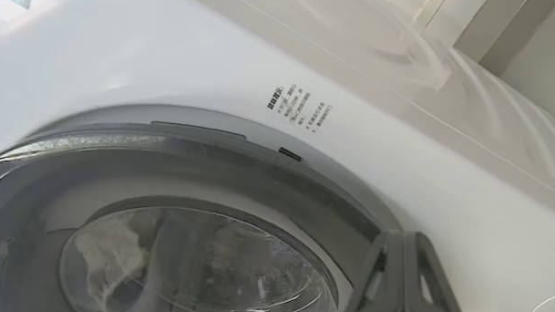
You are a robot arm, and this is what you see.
For the log: distance between the point at <67, 262> and the point at <312, 192>?
a. 0.186 metres b. 0.292 metres
=> b. 0.292 metres
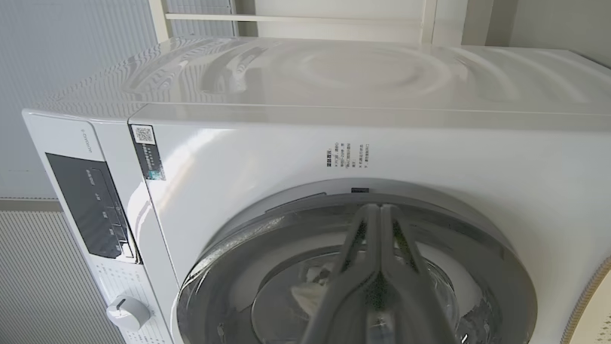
For the log: distance between the point at <547, 294> and the point at <475, 259>?
a. 0.660 metres b. 0.269 metres c. 0.172 metres d. 0.422 metres
=> c. 0.172 metres
